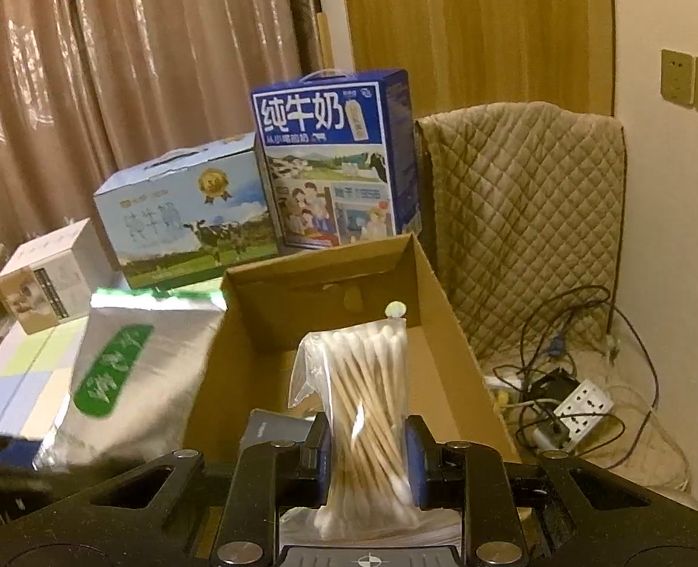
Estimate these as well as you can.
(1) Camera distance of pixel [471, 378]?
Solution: 30.8cm
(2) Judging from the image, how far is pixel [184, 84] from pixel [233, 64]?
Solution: 19.4cm
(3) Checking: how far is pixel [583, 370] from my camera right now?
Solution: 82.1cm
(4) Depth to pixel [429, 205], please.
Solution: 72.8cm
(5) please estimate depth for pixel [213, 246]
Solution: 68.1cm
